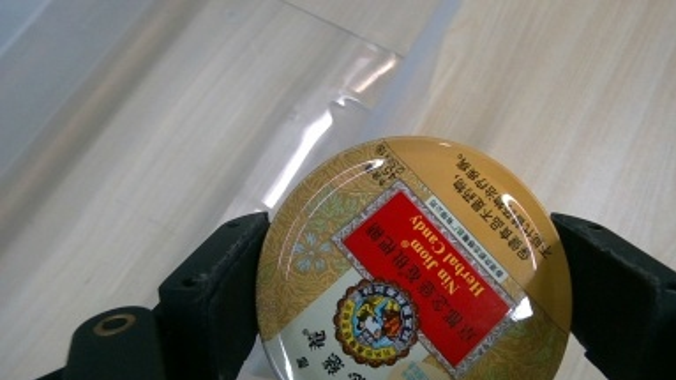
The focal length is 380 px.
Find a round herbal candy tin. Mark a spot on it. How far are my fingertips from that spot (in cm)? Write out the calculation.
Where the fingertips would meet: pixel (409, 234), depth ≈ 11.2 cm
Round herbal candy tin: pixel (413, 290), depth ≈ 7.9 cm
Forward = object depth - fingertip depth = 7.9 - 11.2 = -3.3 cm
Right of the fingertips ≈ -0.2 cm
Down from the fingertips ≈ 1.0 cm
Total distance = √(forward² + right² + down²) = √((-3.3)² + (-0.2)² + 1.0²) = 3.5 cm
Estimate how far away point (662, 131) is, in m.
0.240
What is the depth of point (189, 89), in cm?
24.9
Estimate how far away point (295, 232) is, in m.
0.081
